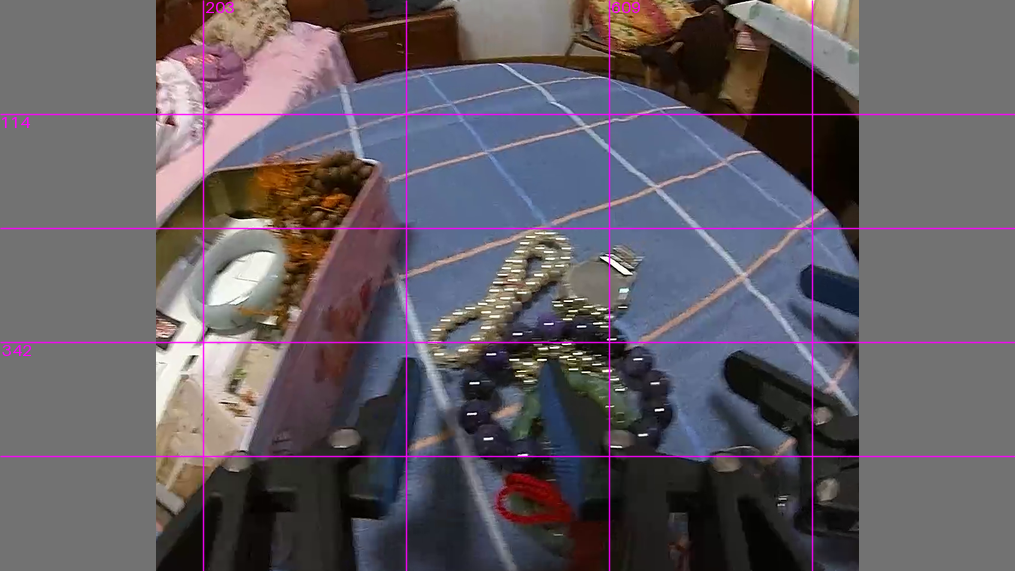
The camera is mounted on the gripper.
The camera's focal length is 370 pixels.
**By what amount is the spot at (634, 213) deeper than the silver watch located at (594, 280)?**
~4.2cm

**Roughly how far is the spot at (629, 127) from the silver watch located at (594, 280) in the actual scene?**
~18.4cm

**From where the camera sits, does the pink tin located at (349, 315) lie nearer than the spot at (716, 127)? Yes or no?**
Yes

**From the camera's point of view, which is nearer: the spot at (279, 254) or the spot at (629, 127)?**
The spot at (279, 254)

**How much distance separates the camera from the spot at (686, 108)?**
~32.2cm

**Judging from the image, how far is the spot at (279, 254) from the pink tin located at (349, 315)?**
~6.9cm

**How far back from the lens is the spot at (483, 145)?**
~26.9cm

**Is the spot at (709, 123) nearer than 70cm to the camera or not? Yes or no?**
Yes

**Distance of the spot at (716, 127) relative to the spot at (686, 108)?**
~4.1cm

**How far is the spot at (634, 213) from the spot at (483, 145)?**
~12.5cm

